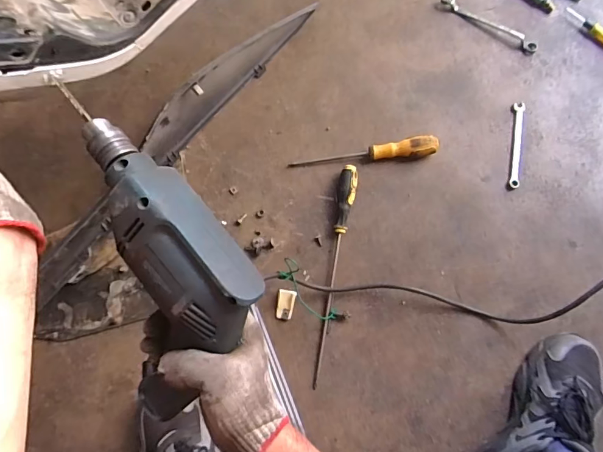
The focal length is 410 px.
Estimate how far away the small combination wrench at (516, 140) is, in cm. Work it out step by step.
Edges: (519, 102), (513, 189)
True size across the view ≈ 15.0 cm
Size in pixels = √((519 - 513)² + (189 - 102)²) = 87 px
Distance = focal length × true size / size in pixels = 410 × 15.0 / 87 = 70.7 cm
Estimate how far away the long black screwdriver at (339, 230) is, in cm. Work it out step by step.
Edges: (350, 163), (313, 388)
True size across the view ≈ 35.2 cm
Size in pixels = √((350 - 313)² + (388 - 163)²) = 228 px
Distance = focal length × true size / size in pixels = 410 × 35.2 / 228 = 63.3 cm
